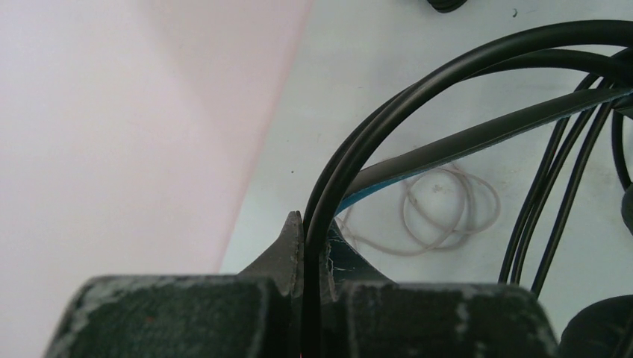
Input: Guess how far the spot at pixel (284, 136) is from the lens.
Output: 68.2 cm
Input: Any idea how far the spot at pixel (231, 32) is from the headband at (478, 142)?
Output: 63.3 cm
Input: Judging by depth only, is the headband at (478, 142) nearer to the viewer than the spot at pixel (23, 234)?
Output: yes
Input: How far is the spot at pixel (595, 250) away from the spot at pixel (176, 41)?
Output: 66.5 cm
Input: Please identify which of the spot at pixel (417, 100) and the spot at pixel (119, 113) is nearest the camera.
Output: the spot at pixel (417, 100)
